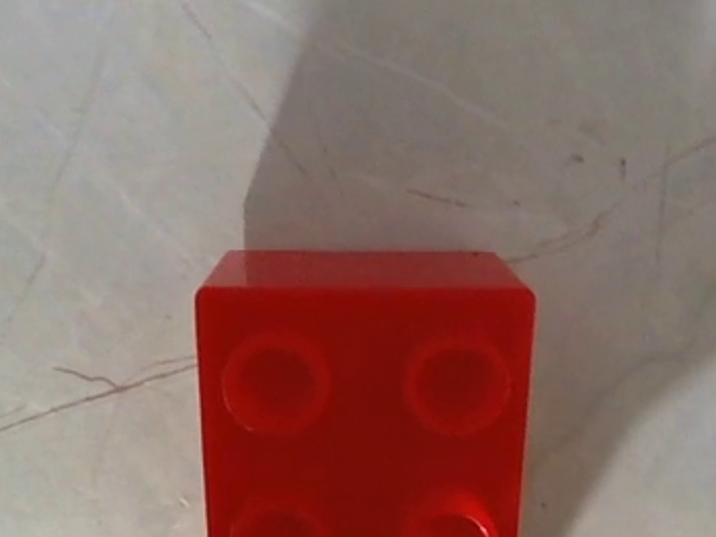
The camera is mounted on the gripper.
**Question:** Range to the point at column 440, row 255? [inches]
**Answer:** About 3.6 inches from the camera.

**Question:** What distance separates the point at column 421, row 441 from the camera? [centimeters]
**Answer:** About 7.5 centimeters.

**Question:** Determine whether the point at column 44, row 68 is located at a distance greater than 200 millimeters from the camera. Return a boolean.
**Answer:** False

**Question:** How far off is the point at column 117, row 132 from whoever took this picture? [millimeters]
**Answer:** That's 91 millimeters.

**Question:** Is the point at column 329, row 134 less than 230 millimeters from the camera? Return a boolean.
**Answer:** True

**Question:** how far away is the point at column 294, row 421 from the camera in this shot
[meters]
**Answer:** I'd estimate 0.074 meters.

